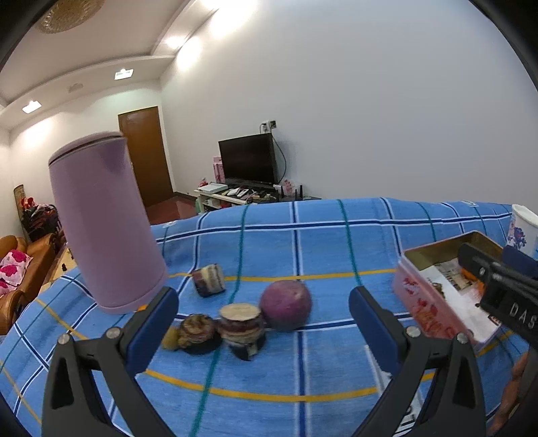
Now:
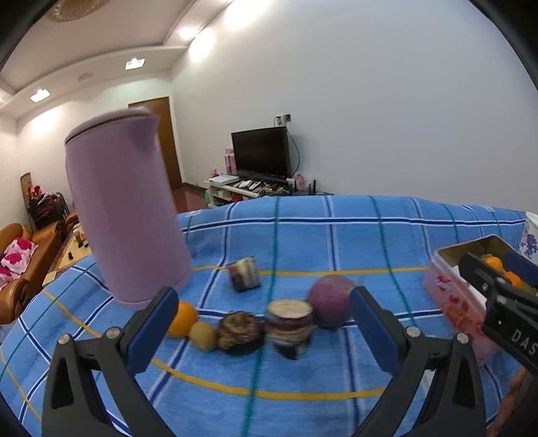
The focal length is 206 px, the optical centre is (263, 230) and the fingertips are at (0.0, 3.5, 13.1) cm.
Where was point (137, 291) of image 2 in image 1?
[116, 297]
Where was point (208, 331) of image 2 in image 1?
[172, 332]
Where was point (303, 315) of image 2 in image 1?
[250, 318]
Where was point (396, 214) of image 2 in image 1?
[365, 216]
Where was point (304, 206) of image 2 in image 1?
[270, 213]
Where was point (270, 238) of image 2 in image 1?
[236, 246]
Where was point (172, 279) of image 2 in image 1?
[146, 286]
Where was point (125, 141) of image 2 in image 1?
[99, 162]
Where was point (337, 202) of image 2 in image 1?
[303, 207]
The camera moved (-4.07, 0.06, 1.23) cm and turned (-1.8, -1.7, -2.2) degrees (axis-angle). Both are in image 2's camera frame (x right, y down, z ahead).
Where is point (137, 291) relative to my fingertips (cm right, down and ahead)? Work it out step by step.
Same point in image 1: (116, 297)
Lens distortion: too large to triangulate
Depth ≈ 20.6 cm
Right of the camera ≈ -15.2 cm
Down from the camera ≈ 7.4 cm
From the fingertips = (right, down, depth) − fingertips = (-15.2, 7.4, 20.6) − (0.0, 3.5, 13.1) = (-15.2, 3.9, 7.5) cm
Is that point where the fingertips would close? no
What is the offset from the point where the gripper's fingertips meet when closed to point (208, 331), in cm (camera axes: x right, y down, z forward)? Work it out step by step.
Same point in image 1: (172, 332)
Lens distortion: too large to triangulate
Depth ≈ 16.5 cm
Right of the camera ≈ -4.9 cm
Down from the camera ≈ 9.1 cm
From the fingertips = (right, down, depth) − fingertips = (-4.9, 9.1, 16.5) − (0.0, 3.5, 13.1) = (-4.9, 5.6, 3.4) cm
Is that point where the fingertips would close? no
